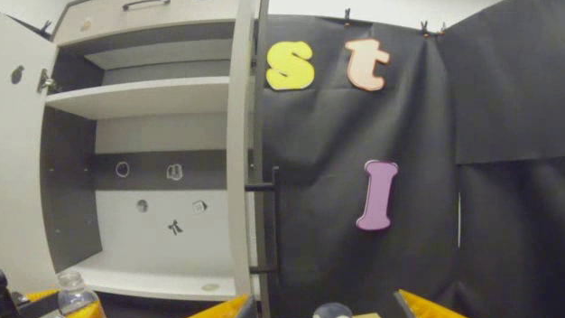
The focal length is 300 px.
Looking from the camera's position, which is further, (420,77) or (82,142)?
(420,77)

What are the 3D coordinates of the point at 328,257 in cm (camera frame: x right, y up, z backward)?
(15.9, -39.7, -96.5)

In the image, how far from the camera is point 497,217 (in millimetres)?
810

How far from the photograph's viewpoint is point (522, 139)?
2.334 feet

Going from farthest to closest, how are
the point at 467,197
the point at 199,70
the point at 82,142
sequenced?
the point at 467,197, the point at 199,70, the point at 82,142

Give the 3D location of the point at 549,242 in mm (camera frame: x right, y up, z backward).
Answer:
(843, -282, -578)

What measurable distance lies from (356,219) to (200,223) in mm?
564

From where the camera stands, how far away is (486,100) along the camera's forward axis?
87.0 cm

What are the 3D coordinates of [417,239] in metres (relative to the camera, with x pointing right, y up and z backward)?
(0.521, -0.352, -0.986)

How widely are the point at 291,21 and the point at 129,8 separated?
2.496ft

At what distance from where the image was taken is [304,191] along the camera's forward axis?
0.99 meters

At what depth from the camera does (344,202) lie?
1.00m

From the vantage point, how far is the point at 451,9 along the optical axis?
4.016ft

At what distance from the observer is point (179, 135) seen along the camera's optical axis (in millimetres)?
722

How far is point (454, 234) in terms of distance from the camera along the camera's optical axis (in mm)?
981

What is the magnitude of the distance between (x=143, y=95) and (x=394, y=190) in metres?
0.90

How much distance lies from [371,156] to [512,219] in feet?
1.95

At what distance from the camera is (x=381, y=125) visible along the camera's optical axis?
3.417 feet

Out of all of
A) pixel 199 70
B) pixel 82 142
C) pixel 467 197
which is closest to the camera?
pixel 82 142

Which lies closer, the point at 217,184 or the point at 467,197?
the point at 217,184

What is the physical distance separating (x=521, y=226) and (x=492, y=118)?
0.46m

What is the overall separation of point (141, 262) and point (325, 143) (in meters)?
0.73

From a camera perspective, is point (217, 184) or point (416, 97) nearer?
point (217, 184)
